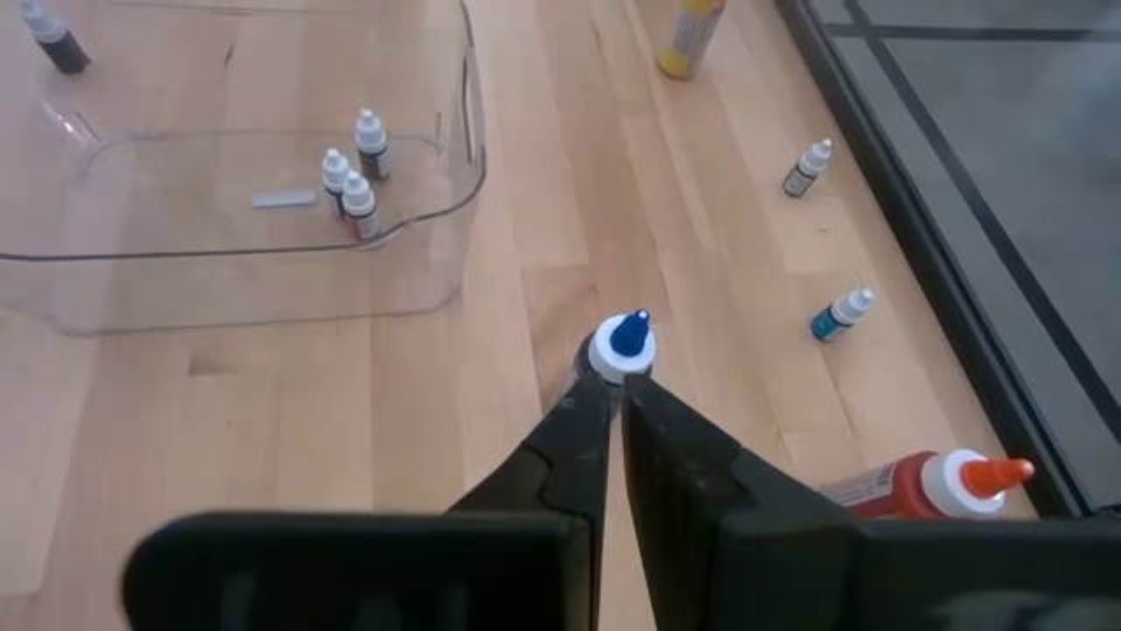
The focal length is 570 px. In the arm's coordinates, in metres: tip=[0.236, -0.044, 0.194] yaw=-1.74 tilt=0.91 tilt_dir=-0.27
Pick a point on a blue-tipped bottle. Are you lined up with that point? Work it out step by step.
Blue-tipped bottle: pixel (622, 342)
Where the gripper would land, going straight down: (525, 562)
Error right in the image ≈ 0.030 m
Error up in the image ≈ 0.073 m
Image right, in the arm's axes = (cos(yaw), sin(yaw)) = (cos(-1.74), sin(-1.74)) = (-0.168, -0.986)
Image up, in the arm's axes = (-sin(yaw), cos(yaw)) = (0.986, -0.168)
Move = error right × image right + error up × image up = 0.030 × (-0.168, -0.986) + 0.073 × (0.986, -0.168) = (0.067, -0.042) m
Target = tip + move = (0.236, -0.044) + (0.067, -0.042) = (0.303, -0.086) m
Length of the move = √(0.067² + (-0.042)²) = 0.079 m
Lined up (within 0.02 m)? 0.079 ≥ 0.02, so no
